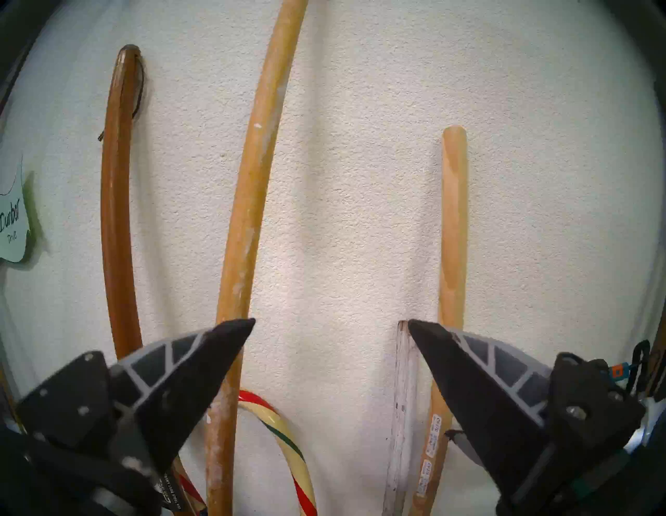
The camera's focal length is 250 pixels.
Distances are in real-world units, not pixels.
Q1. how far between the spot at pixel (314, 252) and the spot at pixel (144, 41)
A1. 352 millimeters

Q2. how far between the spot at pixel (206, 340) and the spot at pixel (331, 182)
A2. 229 millimeters

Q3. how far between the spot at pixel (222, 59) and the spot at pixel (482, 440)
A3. 377 millimeters

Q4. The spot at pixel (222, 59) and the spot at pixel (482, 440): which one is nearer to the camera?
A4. The spot at pixel (482, 440)

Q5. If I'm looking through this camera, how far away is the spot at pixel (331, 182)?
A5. 280 millimeters

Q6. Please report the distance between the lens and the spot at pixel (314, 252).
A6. 294 millimeters

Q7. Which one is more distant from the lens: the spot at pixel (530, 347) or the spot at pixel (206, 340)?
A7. The spot at pixel (530, 347)

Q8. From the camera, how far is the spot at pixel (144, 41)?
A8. 243 millimeters

